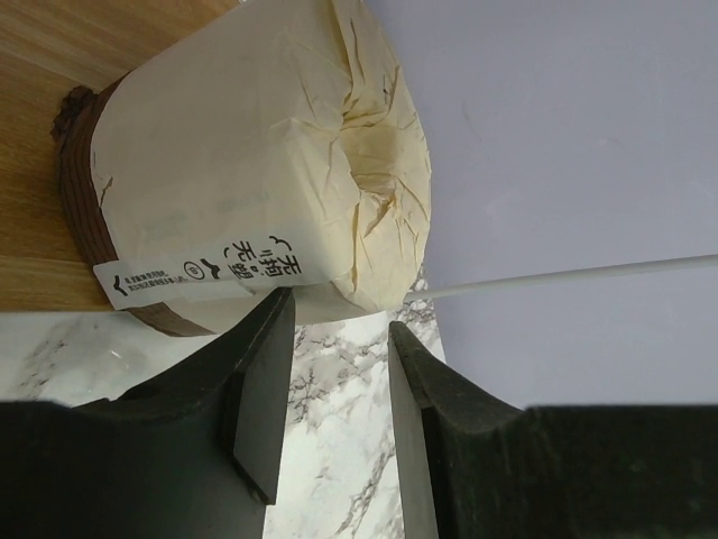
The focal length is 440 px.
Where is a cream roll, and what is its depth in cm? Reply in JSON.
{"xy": [259, 168], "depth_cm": 11.7}
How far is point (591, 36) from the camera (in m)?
0.370
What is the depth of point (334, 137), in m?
0.129
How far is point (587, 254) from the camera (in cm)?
43.2
